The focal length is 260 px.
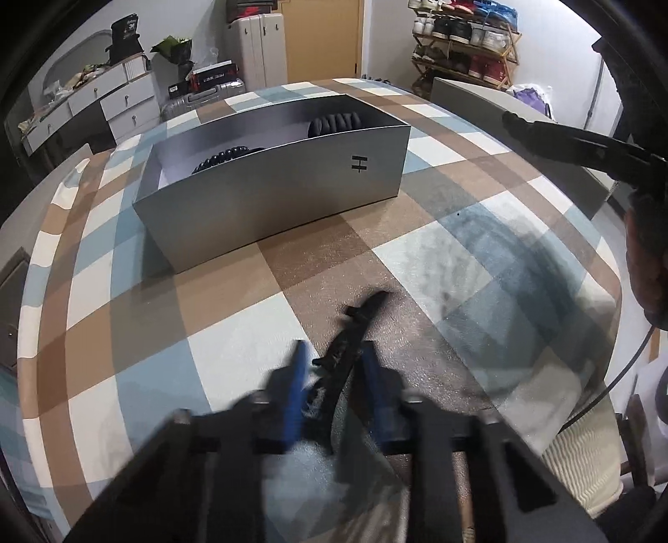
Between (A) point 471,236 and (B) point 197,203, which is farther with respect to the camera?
(A) point 471,236

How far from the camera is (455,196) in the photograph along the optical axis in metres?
0.203

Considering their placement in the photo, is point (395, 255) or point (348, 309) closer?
point (348, 309)

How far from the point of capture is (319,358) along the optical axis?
12.5 centimetres

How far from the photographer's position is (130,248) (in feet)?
0.552

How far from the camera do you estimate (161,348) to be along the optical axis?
124mm

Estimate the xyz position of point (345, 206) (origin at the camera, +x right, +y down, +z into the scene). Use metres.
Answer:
(0.008, -0.057, 0.181)

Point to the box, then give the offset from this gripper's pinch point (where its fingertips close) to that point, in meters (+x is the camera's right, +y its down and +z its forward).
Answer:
(272, 188), offset (-0.037, -0.092, 0.010)

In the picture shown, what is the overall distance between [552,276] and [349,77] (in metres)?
2.545

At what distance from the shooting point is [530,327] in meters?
0.133

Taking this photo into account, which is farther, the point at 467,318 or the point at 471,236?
the point at 471,236

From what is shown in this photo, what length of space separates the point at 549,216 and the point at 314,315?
0.273 meters

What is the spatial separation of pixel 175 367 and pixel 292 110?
217 millimetres

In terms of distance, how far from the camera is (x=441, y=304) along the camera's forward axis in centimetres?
14.3

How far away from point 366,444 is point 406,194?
0.184m

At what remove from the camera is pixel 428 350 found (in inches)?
5.03

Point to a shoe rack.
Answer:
(464, 42)

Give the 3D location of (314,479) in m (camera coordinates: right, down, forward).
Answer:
(-0.009, 0.088, 0.092)

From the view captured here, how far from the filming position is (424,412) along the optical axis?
0.069m
